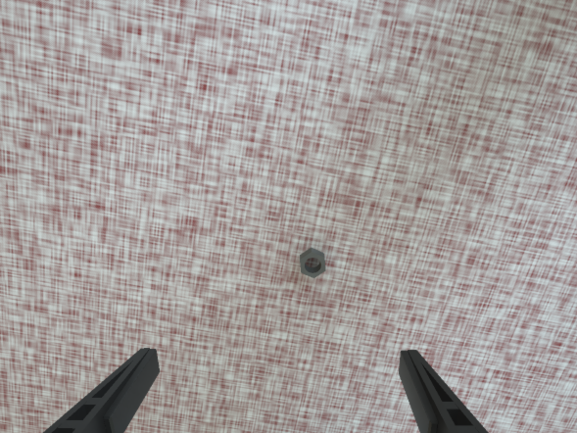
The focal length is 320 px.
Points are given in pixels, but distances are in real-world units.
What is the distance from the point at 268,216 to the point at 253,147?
0.036 meters

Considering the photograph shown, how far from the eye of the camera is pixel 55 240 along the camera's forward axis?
17.0 cm

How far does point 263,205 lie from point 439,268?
0.329 ft

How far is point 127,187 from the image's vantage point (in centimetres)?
16.1

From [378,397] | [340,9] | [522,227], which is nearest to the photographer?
[340,9]

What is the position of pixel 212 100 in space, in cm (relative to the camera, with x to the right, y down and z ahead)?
(-3.6, -5.5, 14.9)

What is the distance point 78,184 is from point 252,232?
0.090 m

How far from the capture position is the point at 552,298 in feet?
0.556

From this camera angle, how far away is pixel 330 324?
0.585 ft

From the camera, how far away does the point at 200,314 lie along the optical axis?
17.9 cm

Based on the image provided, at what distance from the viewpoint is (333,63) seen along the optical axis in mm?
143

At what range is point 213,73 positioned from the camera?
0.146 meters

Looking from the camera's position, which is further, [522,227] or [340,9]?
[522,227]

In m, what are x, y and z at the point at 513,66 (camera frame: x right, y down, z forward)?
(0.103, -0.069, 0.140)

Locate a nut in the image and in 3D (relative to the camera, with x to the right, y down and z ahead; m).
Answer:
(315, 269), at (0.015, 0.028, 0.166)

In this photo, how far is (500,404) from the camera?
0.189 metres

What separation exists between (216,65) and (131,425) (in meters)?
0.218
